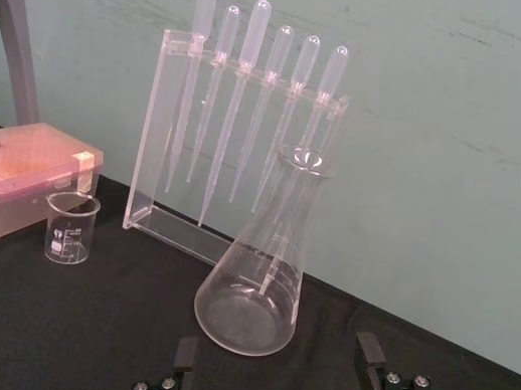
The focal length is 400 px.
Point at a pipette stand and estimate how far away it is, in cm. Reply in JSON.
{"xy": [164, 213], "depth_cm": 42.7}
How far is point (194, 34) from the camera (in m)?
0.331
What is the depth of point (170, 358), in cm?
27.6
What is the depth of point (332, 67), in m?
0.305
